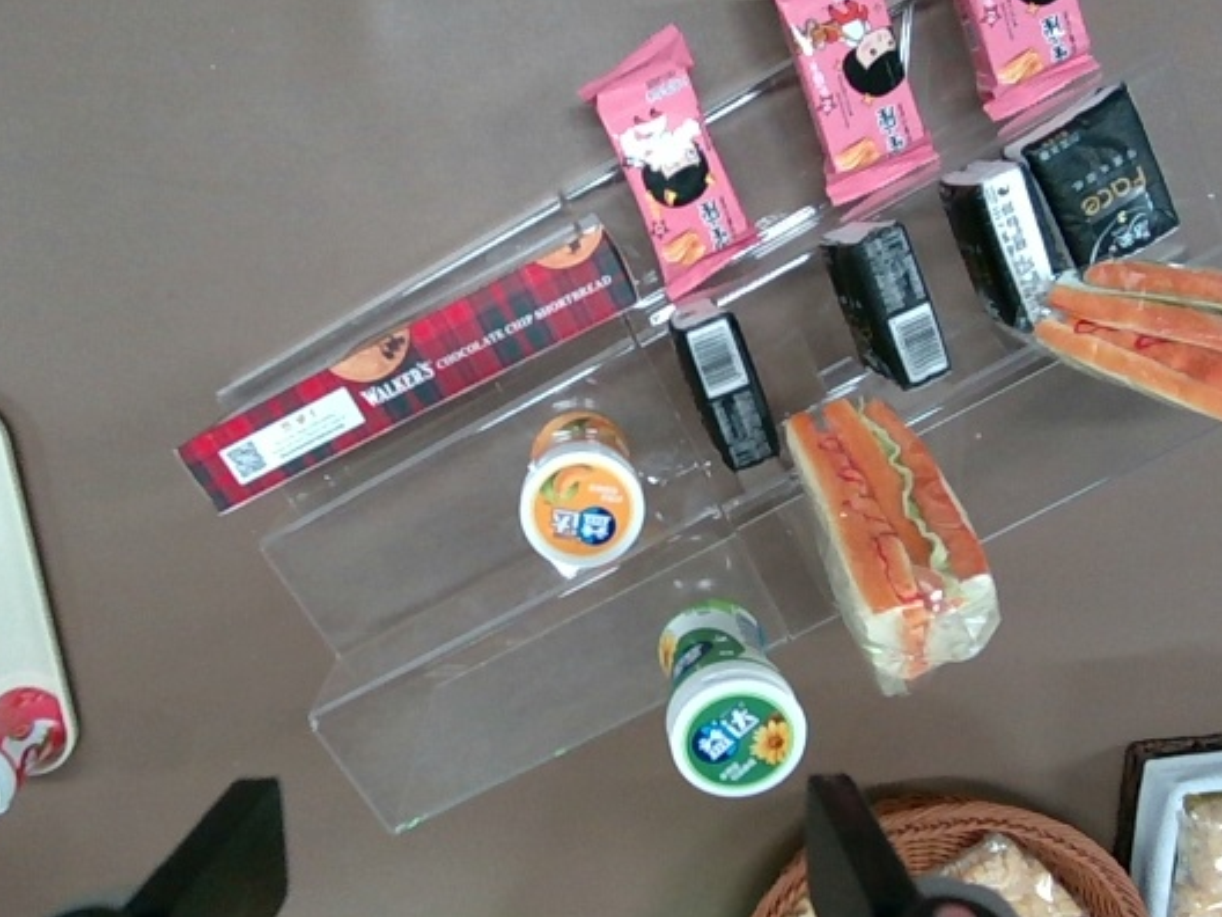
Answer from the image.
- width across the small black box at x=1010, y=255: 1.7 inches.
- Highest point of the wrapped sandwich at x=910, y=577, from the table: 10.1 inches.
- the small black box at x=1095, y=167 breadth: 2.0 inches.
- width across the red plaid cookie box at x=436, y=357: 1.6 inches.
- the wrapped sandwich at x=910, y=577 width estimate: 2.1 inches.
